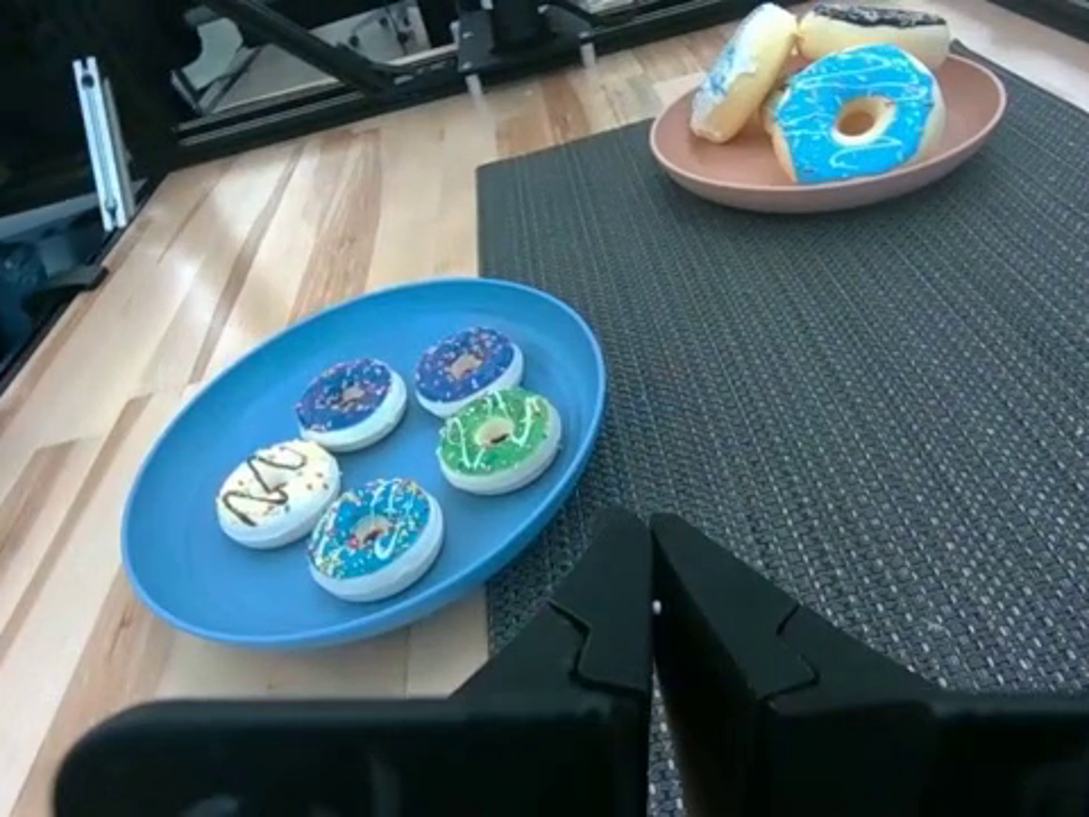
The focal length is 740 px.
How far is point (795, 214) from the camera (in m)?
0.399
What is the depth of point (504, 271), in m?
0.418
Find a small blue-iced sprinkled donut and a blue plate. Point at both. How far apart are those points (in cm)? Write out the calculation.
Small blue-iced sprinkled donut: pixel (375, 545), depth ~ 25.7 cm
Blue plate: pixel (239, 593), depth ~ 26.6 cm
Gap in the image plane ~ 5.5 cm
Depth gap = 26.6 - 25.7 = 0.9 cm
Straight-line distance = sqrt(gap in the image plane**2 + depth gap**2) = sqrt(5.5**2 + 0.9**2) = 5.6 cm
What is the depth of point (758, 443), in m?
0.278
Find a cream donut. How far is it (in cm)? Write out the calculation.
Location: (280, 489)
Edges: (233, 539), (322, 449)
Span in the image = sqrt((322 - 233)**2 + (539 - 449)**2) = 127 px
Actual span ~ 4.8 cm
Depth = focal length * actual span / span in the image = 740 * 4.8 / 127 = 28.0 cm
